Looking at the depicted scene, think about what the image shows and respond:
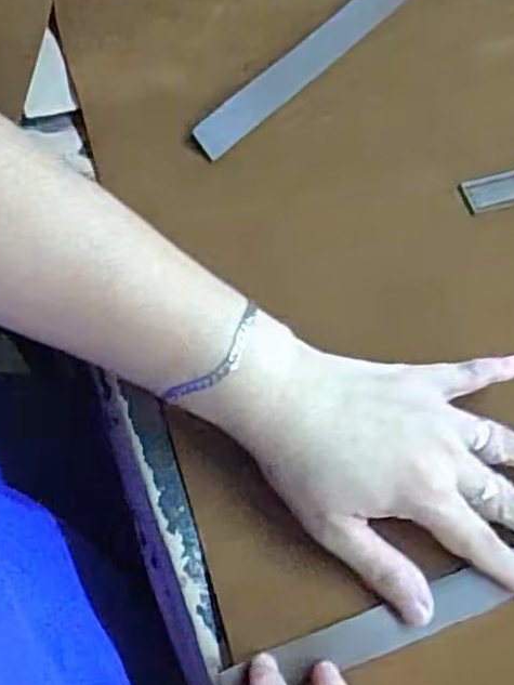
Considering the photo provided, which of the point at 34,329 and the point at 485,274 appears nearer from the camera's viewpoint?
the point at 34,329

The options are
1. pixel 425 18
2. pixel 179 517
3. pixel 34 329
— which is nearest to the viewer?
pixel 34 329

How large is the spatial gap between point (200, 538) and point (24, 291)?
0.141 metres

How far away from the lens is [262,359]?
12.62 inches

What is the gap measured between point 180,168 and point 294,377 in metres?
0.154

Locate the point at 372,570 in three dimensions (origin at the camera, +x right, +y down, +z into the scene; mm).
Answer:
(50, 102, 331)

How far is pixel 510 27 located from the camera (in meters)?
0.498

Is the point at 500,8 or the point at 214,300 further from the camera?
the point at 500,8

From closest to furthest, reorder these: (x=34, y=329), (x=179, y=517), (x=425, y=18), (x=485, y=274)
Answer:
(x=34, y=329)
(x=179, y=517)
(x=485, y=274)
(x=425, y=18)

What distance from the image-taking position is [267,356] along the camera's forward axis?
0.323m

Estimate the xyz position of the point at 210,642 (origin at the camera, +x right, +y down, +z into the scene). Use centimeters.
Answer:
(-2.1, 13.6, 32.4)

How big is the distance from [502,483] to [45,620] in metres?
0.215

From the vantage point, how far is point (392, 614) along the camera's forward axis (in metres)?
0.336

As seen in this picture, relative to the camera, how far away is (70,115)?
0.421m

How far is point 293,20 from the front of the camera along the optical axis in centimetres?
47.3

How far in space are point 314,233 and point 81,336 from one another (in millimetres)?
169

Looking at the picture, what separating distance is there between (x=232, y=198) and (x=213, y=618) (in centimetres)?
22.3

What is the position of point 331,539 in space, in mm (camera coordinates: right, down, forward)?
(32, 88, 330)

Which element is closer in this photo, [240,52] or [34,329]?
[34,329]

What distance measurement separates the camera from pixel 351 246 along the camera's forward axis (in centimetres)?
43.2

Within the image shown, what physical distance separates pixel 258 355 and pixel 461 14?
28.8cm

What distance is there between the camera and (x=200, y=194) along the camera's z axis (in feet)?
1.366

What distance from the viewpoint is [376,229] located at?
43.7 centimetres
